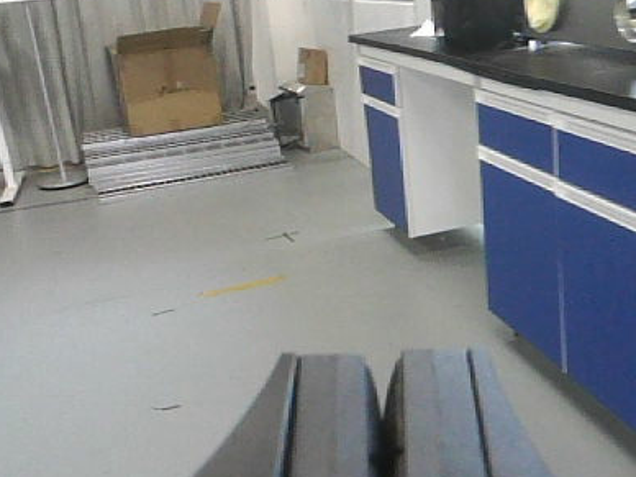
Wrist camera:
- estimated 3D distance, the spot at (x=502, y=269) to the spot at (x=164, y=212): 7 feet
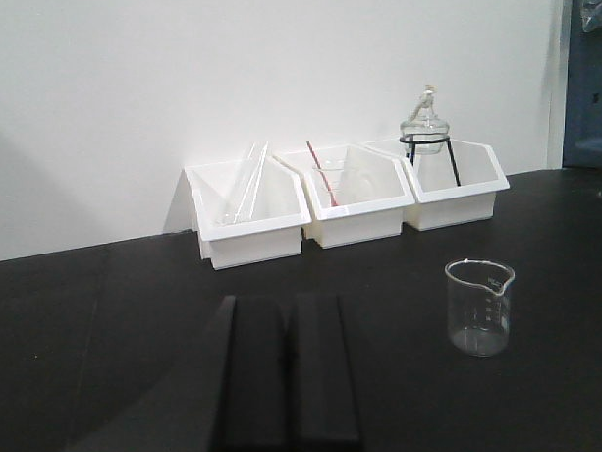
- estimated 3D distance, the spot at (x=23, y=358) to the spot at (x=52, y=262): 1 foot
